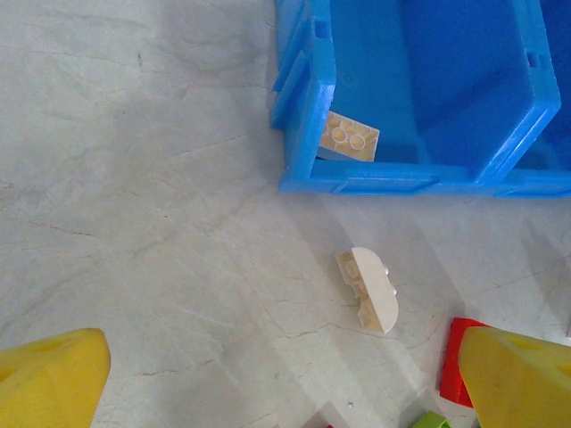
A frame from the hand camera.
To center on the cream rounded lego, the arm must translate right.
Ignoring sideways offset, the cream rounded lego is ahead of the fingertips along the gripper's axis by 13 centimeters.
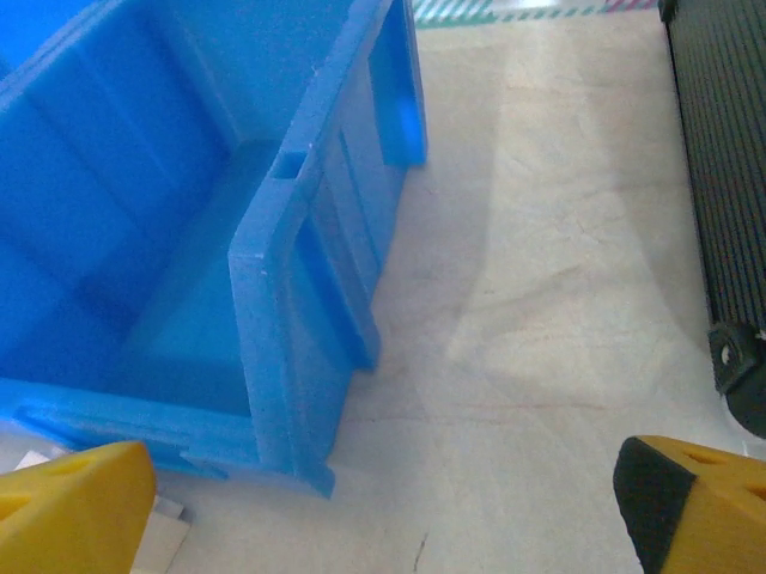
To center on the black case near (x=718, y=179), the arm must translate right.
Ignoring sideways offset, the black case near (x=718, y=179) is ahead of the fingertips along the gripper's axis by 12 centimeters.
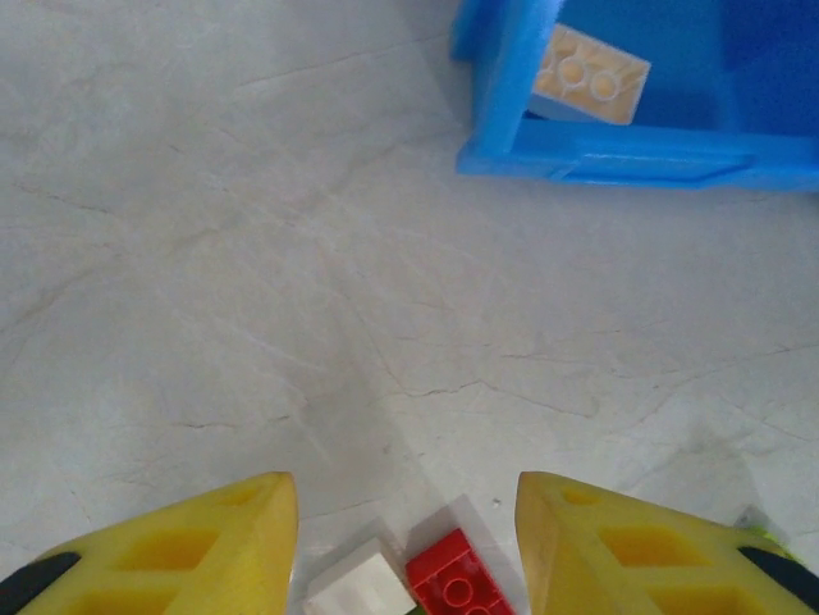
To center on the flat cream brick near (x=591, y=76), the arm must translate right.
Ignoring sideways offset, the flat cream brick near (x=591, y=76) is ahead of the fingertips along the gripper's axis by 17 centimeters.
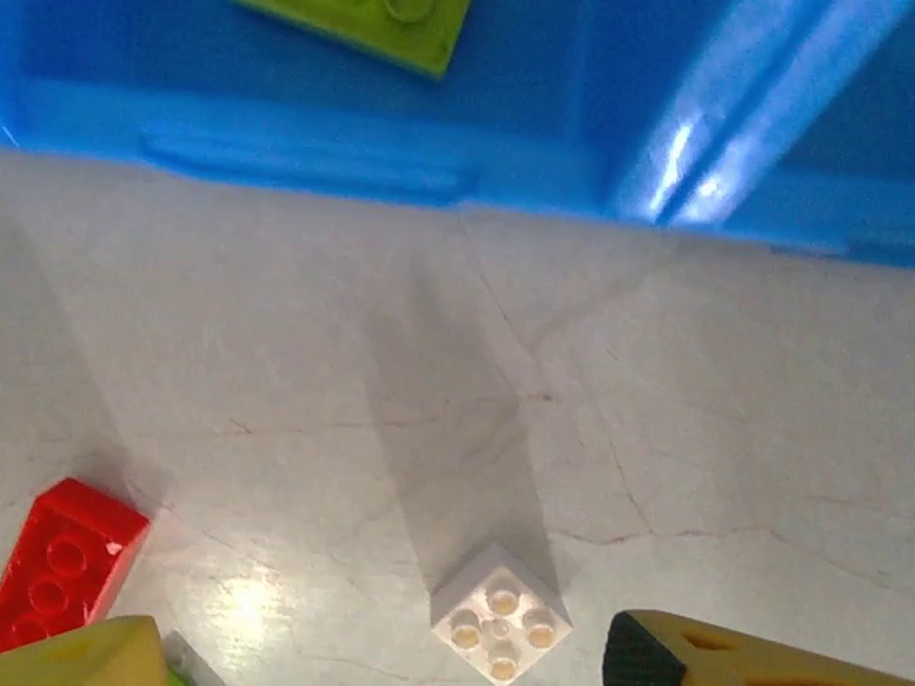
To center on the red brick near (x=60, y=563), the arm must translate left.
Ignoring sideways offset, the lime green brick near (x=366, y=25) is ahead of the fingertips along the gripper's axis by 13 centimeters.
